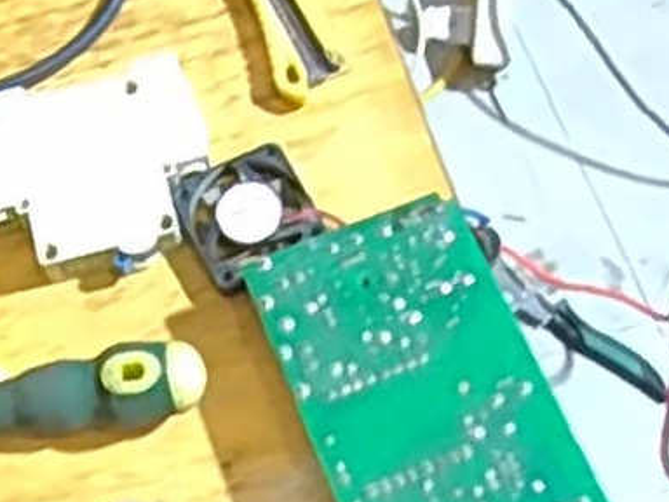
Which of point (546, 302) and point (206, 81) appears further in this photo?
point (546, 302)

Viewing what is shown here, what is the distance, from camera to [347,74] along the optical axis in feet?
1.487

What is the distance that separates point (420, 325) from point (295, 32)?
0.396 ft

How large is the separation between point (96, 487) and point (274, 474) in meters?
0.054

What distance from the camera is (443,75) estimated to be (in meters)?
1.056

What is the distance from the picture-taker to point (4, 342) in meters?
0.419

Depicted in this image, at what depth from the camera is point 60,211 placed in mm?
418

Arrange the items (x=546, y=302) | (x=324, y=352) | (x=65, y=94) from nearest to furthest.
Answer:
(x=324, y=352)
(x=65, y=94)
(x=546, y=302)

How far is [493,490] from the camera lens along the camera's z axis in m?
0.376

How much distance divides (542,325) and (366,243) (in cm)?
59.5

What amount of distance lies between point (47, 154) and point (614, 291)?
627 millimetres

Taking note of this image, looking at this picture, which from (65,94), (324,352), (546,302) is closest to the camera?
(324,352)

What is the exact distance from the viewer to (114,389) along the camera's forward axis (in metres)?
0.389

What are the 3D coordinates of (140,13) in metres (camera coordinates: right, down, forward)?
(-0.069, -0.085, 0.465)

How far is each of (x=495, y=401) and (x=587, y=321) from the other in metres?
0.641

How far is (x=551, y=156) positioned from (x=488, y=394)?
0.676 metres

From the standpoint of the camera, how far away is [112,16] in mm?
462

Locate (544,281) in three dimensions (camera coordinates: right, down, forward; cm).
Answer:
(15.6, 2.2, 99.1)

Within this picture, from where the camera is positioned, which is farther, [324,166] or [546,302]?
[546,302]

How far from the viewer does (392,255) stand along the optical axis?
1.323 ft

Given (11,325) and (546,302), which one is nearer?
(11,325)

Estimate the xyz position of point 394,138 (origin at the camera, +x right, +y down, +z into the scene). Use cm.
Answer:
(2.1, -3.9, 45.2)

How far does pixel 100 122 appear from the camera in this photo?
1.411 ft
